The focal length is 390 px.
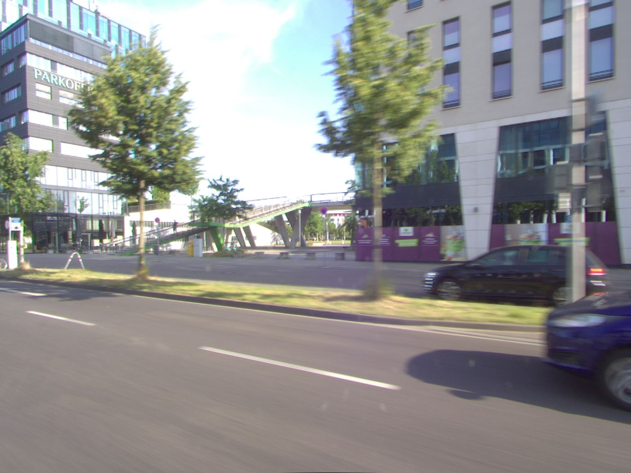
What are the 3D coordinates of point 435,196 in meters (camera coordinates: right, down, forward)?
(6.72, -2.13, 21.40)

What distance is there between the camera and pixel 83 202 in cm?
6399

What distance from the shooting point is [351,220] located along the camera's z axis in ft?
139

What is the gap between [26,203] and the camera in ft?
62.1

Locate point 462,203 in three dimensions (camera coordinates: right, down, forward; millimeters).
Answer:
(7826, -1677, 20415)

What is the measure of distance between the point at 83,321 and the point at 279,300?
3.97 meters

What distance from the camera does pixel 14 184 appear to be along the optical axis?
19.8m

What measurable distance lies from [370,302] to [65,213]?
183ft

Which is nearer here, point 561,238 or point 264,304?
point 264,304

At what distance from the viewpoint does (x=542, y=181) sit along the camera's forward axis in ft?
60.6

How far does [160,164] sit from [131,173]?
145 cm

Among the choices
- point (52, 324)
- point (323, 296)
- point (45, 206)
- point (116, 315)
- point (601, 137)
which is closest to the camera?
point (601, 137)

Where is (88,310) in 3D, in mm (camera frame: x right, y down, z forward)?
(-5158, 1631, 8956)

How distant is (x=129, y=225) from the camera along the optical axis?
196 feet

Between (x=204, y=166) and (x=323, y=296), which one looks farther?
(x=204, y=166)

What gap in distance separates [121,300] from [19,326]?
11.3 ft

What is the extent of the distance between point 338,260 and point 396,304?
16569 millimetres

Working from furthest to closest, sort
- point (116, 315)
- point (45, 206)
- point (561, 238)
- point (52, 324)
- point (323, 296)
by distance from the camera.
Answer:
point (45, 206) > point (561, 238) > point (323, 296) > point (116, 315) > point (52, 324)

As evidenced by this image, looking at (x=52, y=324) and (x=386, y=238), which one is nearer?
(x=52, y=324)

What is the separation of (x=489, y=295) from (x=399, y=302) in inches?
94.4

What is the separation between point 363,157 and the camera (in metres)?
9.47

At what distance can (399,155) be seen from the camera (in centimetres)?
946

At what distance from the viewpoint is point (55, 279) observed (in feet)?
49.6
